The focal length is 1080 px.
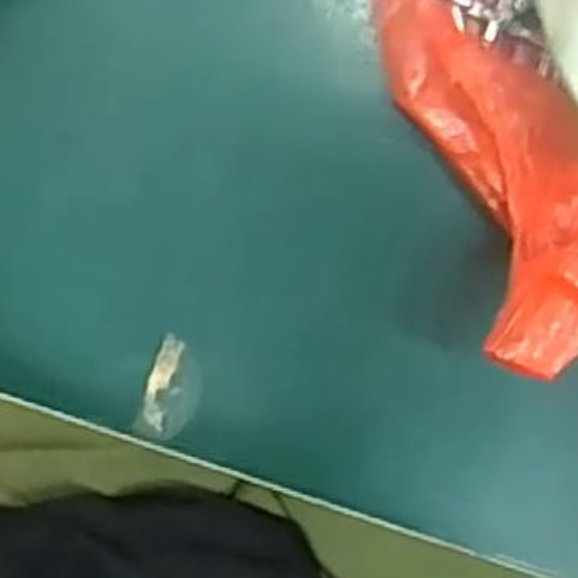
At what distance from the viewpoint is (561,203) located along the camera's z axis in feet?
0.983

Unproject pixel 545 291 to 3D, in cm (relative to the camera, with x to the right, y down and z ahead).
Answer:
(6.6, 0.1, 27.7)

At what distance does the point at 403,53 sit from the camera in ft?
0.971

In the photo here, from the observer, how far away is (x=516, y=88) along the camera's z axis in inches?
12.12

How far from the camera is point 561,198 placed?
0.300 metres

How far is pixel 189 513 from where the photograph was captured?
17.89 inches

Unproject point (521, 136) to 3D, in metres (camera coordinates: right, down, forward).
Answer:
(0.067, -0.044, 0.305)

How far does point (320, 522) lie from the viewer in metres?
0.467

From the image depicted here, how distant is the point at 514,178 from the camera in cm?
30.4

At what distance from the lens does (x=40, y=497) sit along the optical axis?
469 millimetres

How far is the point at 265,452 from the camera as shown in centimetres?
34.2

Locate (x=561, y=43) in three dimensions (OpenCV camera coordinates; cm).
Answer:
(6.9, -6.2, 26.6)

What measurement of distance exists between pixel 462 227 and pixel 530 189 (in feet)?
0.100
